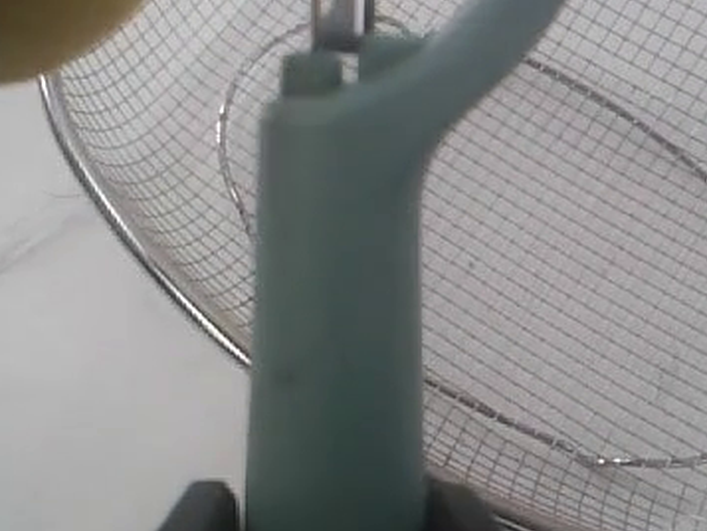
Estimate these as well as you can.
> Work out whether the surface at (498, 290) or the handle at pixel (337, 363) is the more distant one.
As for the surface at (498, 290) and the handle at pixel (337, 363), the farther away is the surface at (498, 290).
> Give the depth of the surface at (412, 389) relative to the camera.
The distance from the camera to the surface at (412, 389) is 10.3 cm.
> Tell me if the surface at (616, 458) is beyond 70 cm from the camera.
No.
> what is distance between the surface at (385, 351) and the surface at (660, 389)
The estimated distance from the surface at (660, 389) to the surface at (385, 351) is 24.0 cm.
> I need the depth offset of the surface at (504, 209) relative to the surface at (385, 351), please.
Behind the surface at (385, 351), at a greater camera distance, sits the surface at (504, 209), by 24.2 cm.
